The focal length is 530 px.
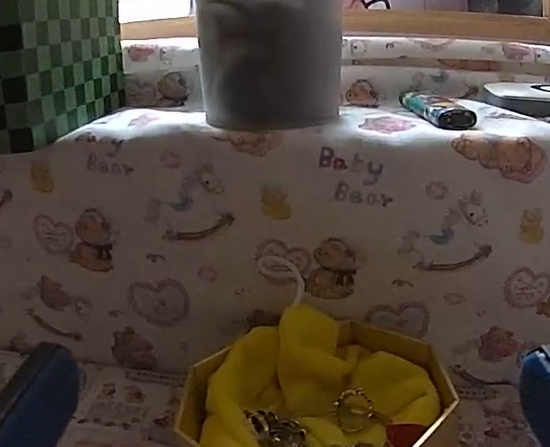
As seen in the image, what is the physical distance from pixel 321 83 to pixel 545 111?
0.127 meters

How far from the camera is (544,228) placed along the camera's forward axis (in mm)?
242

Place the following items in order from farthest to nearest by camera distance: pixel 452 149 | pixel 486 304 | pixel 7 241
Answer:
pixel 7 241
pixel 486 304
pixel 452 149

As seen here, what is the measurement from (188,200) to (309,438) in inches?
5.13

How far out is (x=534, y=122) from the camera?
242 mm

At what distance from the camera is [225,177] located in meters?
0.256

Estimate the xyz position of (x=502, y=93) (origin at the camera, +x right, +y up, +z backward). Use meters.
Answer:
(0.132, 0.075, -0.276)

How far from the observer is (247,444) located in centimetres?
21.1

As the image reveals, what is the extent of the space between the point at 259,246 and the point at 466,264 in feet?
0.345

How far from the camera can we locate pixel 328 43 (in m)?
0.259

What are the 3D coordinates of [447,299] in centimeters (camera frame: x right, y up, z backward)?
(9.0, -4.1, -26.4)

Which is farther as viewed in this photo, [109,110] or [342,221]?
[109,110]

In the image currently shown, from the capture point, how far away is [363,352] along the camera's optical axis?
267mm

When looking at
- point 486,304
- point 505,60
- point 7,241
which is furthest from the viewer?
point 505,60

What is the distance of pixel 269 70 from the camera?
0.255 metres

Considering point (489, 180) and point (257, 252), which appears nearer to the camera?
point (489, 180)

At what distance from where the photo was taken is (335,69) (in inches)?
10.61

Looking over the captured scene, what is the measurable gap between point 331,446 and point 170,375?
119 mm

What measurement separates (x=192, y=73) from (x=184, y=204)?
0.125 m

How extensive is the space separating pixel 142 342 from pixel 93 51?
0.591 ft

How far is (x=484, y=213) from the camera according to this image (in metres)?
0.240

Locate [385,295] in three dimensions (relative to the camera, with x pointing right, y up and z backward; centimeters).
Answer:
(5.8, -3.8, -27.0)
